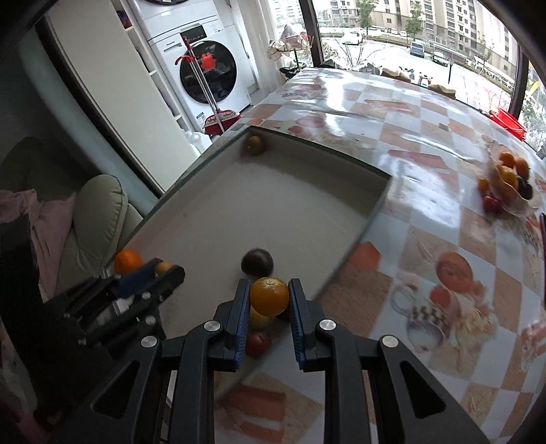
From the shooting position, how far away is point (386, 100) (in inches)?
12.05

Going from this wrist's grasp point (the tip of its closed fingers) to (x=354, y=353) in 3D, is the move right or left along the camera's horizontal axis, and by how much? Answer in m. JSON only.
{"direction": "right", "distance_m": 0.029}

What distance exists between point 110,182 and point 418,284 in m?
0.773

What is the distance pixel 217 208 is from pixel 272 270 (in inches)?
4.46

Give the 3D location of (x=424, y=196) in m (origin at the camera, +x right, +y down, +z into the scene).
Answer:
(0.182, -0.044, 0.193)

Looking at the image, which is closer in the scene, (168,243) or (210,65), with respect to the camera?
(168,243)

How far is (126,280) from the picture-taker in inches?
5.72

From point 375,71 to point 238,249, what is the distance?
5.681ft

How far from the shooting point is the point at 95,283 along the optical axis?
13.6 centimetres

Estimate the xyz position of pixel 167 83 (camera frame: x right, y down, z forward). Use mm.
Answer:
(-599, -901, 913)

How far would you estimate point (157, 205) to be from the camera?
0.237m

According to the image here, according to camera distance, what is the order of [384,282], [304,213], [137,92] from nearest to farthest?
[384,282] < [304,213] < [137,92]

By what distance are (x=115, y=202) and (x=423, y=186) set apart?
703 millimetres

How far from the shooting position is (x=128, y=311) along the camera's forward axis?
111 millimetres

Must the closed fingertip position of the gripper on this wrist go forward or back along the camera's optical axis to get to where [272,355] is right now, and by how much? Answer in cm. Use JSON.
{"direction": "forward", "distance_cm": 2.6}

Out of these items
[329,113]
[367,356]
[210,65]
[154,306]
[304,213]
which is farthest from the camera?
[210,65]

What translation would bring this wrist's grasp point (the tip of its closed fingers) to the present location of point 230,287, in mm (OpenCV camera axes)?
(-36, 14, 64)

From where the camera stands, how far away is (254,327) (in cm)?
15.1

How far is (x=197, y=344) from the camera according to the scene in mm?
64

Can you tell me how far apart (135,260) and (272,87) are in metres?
1.843

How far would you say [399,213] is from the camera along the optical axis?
19.1 centimetres

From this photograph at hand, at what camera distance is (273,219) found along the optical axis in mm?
223

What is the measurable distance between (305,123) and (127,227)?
0.579 m

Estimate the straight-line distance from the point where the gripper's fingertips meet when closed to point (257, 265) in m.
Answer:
0.047

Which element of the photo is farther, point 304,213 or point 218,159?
point 218,159

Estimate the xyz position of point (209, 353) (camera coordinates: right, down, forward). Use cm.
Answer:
(-2.1, 4.3, 6.4)

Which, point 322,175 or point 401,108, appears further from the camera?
point 401,108
